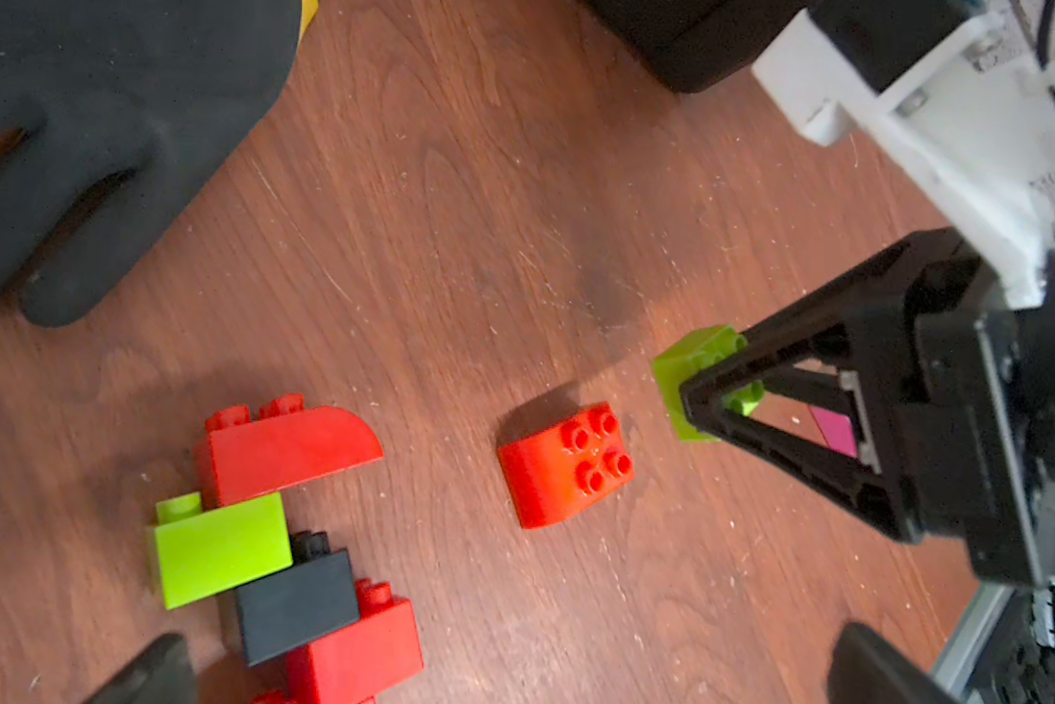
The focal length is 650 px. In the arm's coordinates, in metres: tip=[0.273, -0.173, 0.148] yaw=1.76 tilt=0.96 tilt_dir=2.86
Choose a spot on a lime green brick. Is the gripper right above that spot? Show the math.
Lime green brick: pixel (221, 546)
Going straight down, the gripper lands at: (315, 594)
Offset right in the image ≈ -0.025 m
Offset up in the image ≈ 0.012 m
Image right, in the arm's axes = (cos(yaw), sin(yaw)) = (cos(1.76), sin(1.76)) = (-0.188, 0.982)
Image up, in the arm's axes = (-sin(yaw), cos(yaw)) = (-0.982, -0.188)
Move = offset right · image right + offset up · image up = -0.025 · (-0.188, 0.982) + 0.012 · (-0.982, -0.188) = (-0.007, -0.027) m
Target = tip + move = (0.273, -0.173) + (-0.007, -0.027) = (0.266, -0.200) m
Distance to move = √((-0.007)² + (-0.027)²) = 0.028 m
Lined up (within 0.02 m)? 0.028 ≥ 0.02, so no
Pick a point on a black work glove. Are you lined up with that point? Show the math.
Black work glove: pixel (93, 6)
Going straight down, the gripper lands at: (315, 594)
Offset right in the image ≈ -0.082 m
Offset up in the image ≈ 0.162 m
Image right, in the arm's axes = (cos(yaw), sin(yaw)) = (cos(1.76), sin(1.76)) = (-0.188, 0.982)
Image up, in the arm's axes = (-sin(yaw), cos(yaw)) = (-0.982, -0.188)
Move = offset right · image right + offset up · image up = -0.082 · (-0.188, 0.982) + 0.162 · (-0.982, -0.188) = (-0.144, -0.111) m
Target = tip + move = (0.273, -0.173) + (-0.144, -0.111) = (0.129, -0.284) m
Distance to move = √((-0.144)² + (-0.111)²) = 0.182 m
Lined up (within 0.02 m)? 0.182 ≥ 0.02, so no
